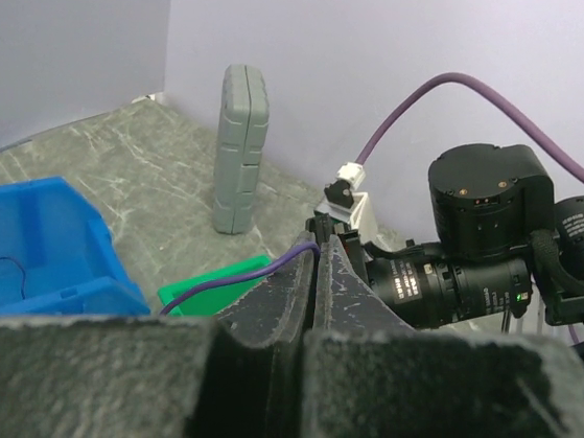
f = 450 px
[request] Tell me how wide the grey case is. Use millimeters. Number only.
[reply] 52
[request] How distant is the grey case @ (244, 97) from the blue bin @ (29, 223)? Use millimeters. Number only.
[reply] 252
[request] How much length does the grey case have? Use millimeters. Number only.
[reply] 217
